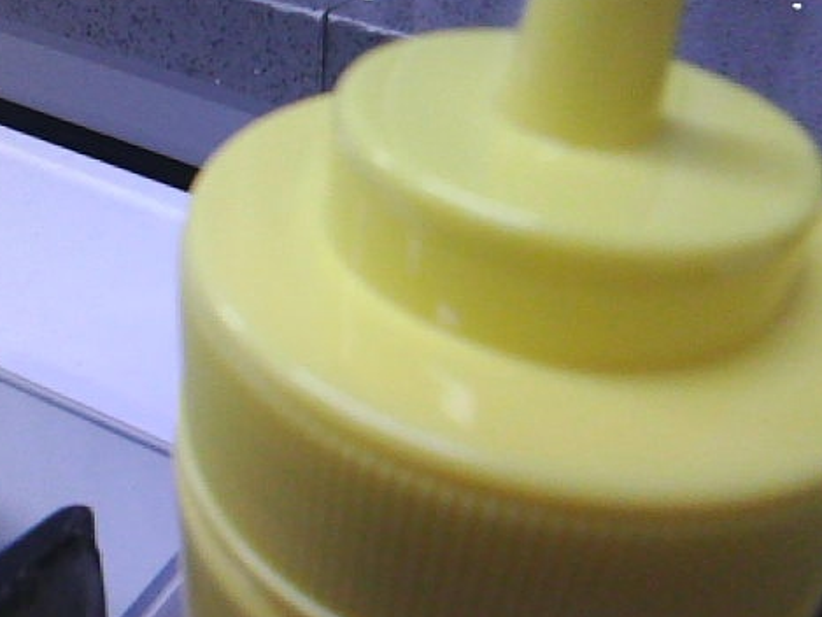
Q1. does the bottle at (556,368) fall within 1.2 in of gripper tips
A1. No

